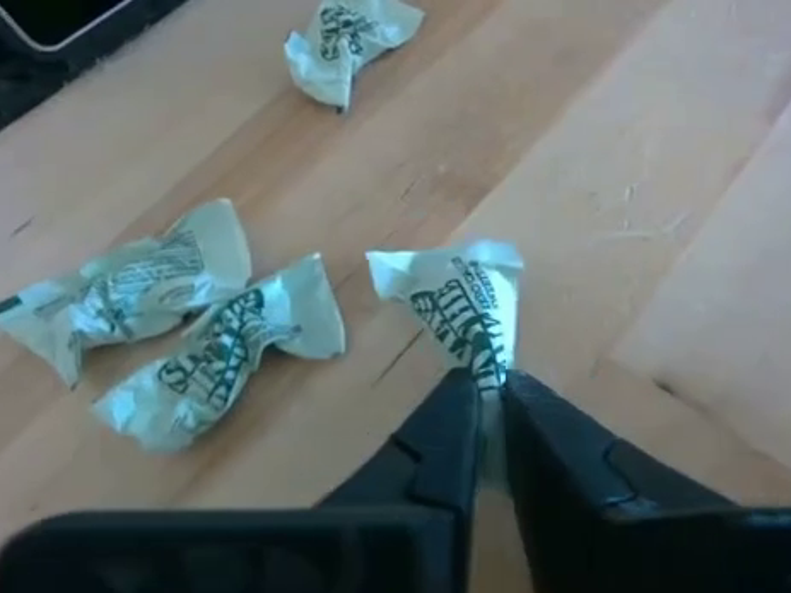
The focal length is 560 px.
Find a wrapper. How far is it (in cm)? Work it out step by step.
Pixel: (115, 305)
Opposite edges: (28, 347), (245, 238)
Size in the image = √((245 - 28)² + (347 - 238)²) = 243 px
True size ≈ 5.2 cm
Depth = focal length · true size / size in the image = 560 · 5.2 / 243 = 12.0 cm
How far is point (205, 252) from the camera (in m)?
0.129
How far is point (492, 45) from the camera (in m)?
0.164
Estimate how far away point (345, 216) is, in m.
0.138
